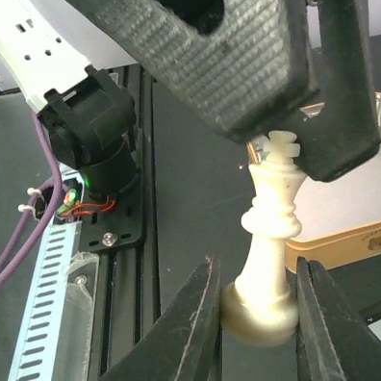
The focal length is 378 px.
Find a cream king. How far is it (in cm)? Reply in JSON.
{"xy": [270, 208], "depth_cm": 8.6}
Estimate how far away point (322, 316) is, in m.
0.065
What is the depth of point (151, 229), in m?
0.422
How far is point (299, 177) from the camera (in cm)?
8.6
